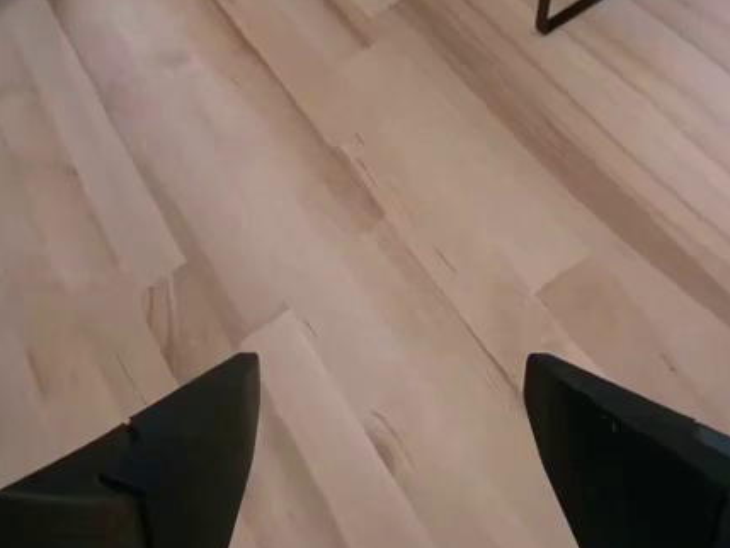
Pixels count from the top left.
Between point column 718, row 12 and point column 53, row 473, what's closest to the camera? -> Point column 53, row 473.
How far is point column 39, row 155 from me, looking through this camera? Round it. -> 47 cm.
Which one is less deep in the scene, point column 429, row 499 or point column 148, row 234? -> Point column 429, row 499.
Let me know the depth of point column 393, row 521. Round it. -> 32 cm.
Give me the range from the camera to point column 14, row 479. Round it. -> 37 cm.
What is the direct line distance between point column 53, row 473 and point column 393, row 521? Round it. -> 30 cm.
